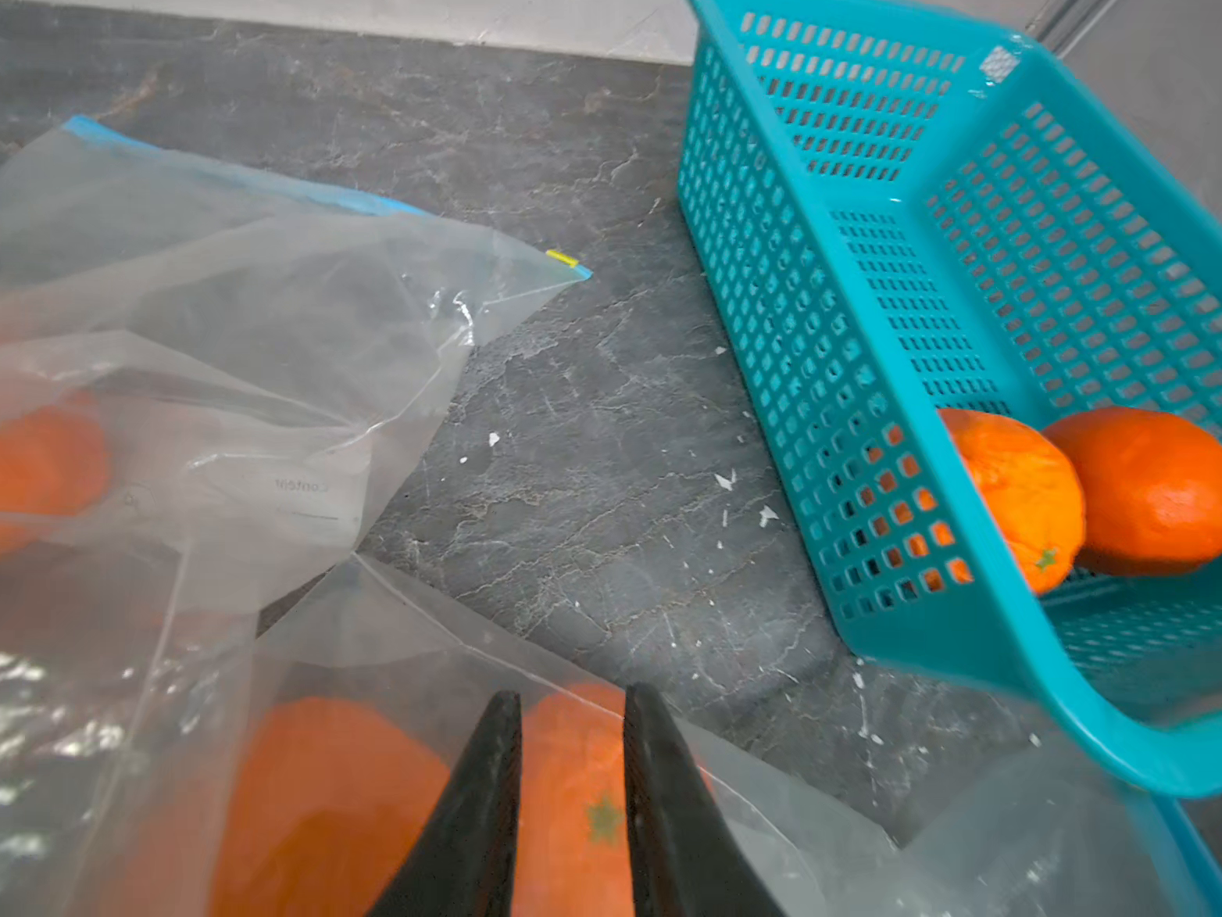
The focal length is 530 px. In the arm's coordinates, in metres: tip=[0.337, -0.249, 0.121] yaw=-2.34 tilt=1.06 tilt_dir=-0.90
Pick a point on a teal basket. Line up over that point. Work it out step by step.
Teal basket: at (952, 247)
Where the gripper would land: (504, 754)
Error right in the image ≈ 0.290 m
Error up in the image ≈ 0.287 m
Image right, in the arm's axes = (cos(yaw), sin(yaw)) = (cos(-2.34), sin(-2.34)) = (-0.696, -0.718)
Image up, in the arm's axes = (-sin(yaw), cos(yaw)) = (0.718, -0.696)
Move = error right × image right + error up × image up = 0.290 × (-0.696, -0.718) + 0.287 × (0.718, -0.696) = (0.004, -0.408) m
New position = tip + move = (0.337, -0.249) + (0.004, -0.408) = (0.341, -0.657) m
Length of the move = √(0.004² + (-0.408)²) = 0.408 m
Lined up before the move (within 0.02 m)? 0.408 ≥ 0.02, so no
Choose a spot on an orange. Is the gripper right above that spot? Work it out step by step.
Orange: at (1155, 469)
Where the gripper would land: (504, 754)
Error right in the image ≈ 0.258 m
Error up in the image ≈ 0.096 m
Image right, in the arm's axes = (cos(yaw), sin(yaw)) = (cos(-2.34), sin(-2.34)) = (-0.696, -0.718)
Image up, in the arm's axes = (-sin(yaw), cos(yaw)) = (0.718, -0.696)
Move = error right × image right + error up × image up = 0.258 × (-0.696, -0.718) + 0.096 × (0.718, -0.696) = (-0.111, -0.252) m
New position = tip + move = (0.337, -0.249) + (-0.111, -0.252) = (0.226, -0.501) m
Length of the move = √((-0.111)² + (-0.252)²) = 0.275 m
Lined up (within 0.02 m)? 0.275 ≥ 0.02, so no
